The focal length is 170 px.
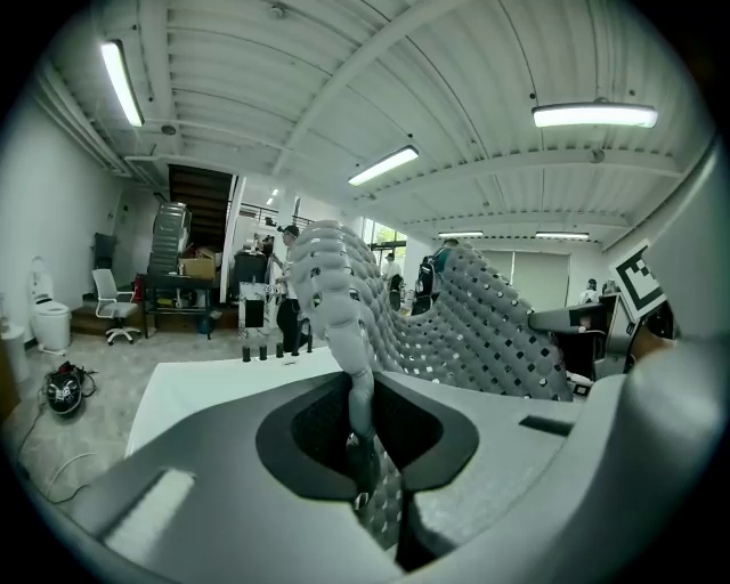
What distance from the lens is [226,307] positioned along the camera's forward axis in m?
2.455

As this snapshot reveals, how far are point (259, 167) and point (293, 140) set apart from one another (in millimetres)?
1177

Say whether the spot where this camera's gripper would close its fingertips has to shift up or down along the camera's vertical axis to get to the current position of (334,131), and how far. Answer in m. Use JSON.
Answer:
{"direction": "up", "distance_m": 2.033}

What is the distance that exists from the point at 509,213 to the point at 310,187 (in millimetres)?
4150

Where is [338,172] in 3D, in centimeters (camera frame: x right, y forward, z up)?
(-46.0, 266.5, 203.7)

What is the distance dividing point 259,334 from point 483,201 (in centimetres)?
460.7

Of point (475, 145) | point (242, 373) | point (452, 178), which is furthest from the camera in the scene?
point (452, 178)

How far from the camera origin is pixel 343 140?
1.865m

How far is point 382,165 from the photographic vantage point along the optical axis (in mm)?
1885

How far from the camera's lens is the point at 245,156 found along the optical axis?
2.076 meters

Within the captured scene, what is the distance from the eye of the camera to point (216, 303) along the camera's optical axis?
7.994 feet

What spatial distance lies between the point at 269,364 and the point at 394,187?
3245 mm

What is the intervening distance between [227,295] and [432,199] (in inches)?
171.65

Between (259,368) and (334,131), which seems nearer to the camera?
(259,368)

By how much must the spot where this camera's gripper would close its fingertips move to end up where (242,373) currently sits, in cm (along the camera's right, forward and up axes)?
(-60.3, 57.5, -36.2)

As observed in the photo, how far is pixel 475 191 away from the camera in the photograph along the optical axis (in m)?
2.480

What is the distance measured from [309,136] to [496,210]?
3682 millimetres

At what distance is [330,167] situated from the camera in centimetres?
250.7

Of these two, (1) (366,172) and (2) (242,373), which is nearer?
(2) (242,373)

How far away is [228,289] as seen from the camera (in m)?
2.665

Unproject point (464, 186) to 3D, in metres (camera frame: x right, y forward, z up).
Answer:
(1.719, 2.444, 1.754)

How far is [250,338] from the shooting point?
226.6cm

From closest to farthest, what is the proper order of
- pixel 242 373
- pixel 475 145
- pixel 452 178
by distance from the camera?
pixel 242 373 < pixel 475 145 < pixel 452 178

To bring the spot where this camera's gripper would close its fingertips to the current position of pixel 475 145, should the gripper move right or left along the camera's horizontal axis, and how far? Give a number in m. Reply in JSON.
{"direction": "right", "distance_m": 1.333}

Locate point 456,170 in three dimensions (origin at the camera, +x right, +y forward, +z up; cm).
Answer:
(131.6, 199.1, 168.8)

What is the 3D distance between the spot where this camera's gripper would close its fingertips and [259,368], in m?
0.926

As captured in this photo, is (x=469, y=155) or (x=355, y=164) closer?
(x=469, y=155)
